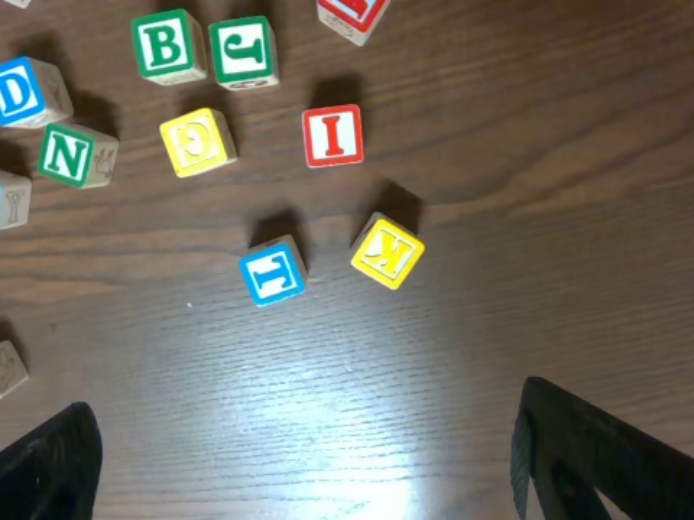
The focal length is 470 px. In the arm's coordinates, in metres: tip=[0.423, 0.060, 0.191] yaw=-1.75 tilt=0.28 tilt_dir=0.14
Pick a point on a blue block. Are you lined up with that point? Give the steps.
Blue block: at (271, 266)
Where the gripper would land: (323, 260)
Offset right in the picture ~ -0.029 m
Offset up in the picture ~ 0.002 m
Picture right, in the arm's axes = (cos(yaw), sin(yaw)) = (cos(-1.75), sin(-1.75)) = (-0.178, -0.984)
Picture up, in the arm's axes = (-sin(yaw), cos(yaw)) = (0.984, -0.178)
Move = offset right * picture right + offset up * picture up = -0.029 * (-0.178, -0.984) + 0.002 * (0.984, -0.178) = (0.007, 0.028) m
New position = tip + move = (0.423, 0.060) + (0.007, 0.028) = (0.430, 0.088) m
Length of the move = sqrt(0.007**2 + 0.028**2) = 0.029 m
Lined up (within 0.02 m)? 0.029 >= 0.02, so no
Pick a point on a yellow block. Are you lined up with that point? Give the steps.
Yellow block: at (389, 252)
Where the gripper would land: (323, 260)
Offset right in the picture ~ 0.037 m
Offset up in the picture ~ 0.011 m
Picture right, in the arm's axes = (cos(yaw), sin(yaw)) = (cos(-1.75), sin(-1.75)) = (-0.178, -0.984)
Picture up, in the arm's axes = (-sin(yaw), cos(yaw)) = (0.984, -0.178)
Move = offset right * picture right + offset up * picture up = 0.037 * (-0.178, -0.984) + 0.011 * (0.984, -0.178) = (0.004, -0.038) m
New position = tip + move = (0.423, 0.060) + (0.004, -0.038) = (0.427, 0.022) m
Length of the move = sqrt(0.004**2 + (-0.038)**2) = 0.038 m
Lined up (within 0.02 m)? 0.038 >= 0.02, so no
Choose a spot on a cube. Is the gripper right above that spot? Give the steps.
Cube: at (168, 36)
Where the gripper would land: (323, 260)
Offset right in the picture ~ -0.081 m
Offset up in the picture ~ 0.122 m
Picture right, in the arm's axes = (cos(yaw), sin(yaw)) = (cos(-1.75), sin(-1.75)) = (-0.178, -0.984)
Picture up, in the arm's axes = (-sin(yaw), cos(yaw)) = (0.984, -0.178)
Move = offset right * picture right + offset up * picture up = -0.081 * (-0.178, -0.984) + 0.122 * (0.984, -0.178) = (0.134, 0.058) m
New position = tip + move = (0.423, 0.060) + (0.134, 0.058) = (0.557, 0.118) m
Length of the move = sqrt(0.134**2 + 0.058**2) = 0.146 m
Lined up (within 0.02 m)? 0.146 >= 0.02, so no
